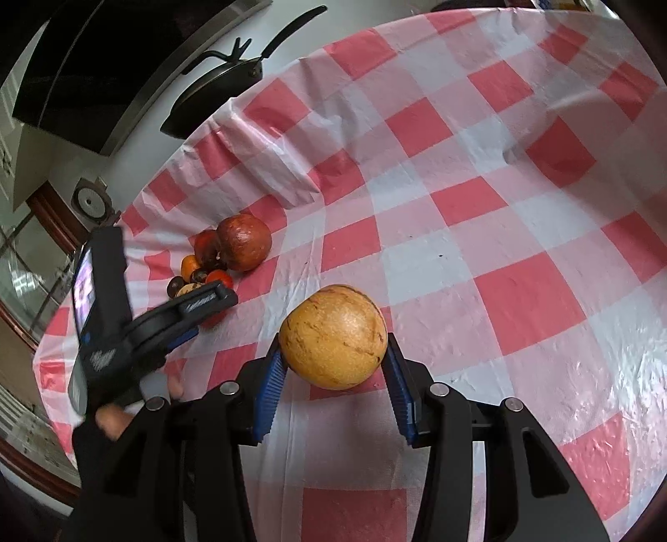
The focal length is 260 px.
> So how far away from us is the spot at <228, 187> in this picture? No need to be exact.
I'd estimate 0.29 metres.
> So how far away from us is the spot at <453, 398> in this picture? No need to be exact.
I'd estimate 0.07 metres.
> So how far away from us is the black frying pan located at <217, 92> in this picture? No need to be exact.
I'd estimate 0.40 metres.
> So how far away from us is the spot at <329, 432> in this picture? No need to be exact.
I'd estimate 0.12 metres.
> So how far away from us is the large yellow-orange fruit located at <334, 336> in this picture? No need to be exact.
I'd estimate 0.10 metres.
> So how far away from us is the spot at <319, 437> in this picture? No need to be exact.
I'd estimate 0.12 metres.
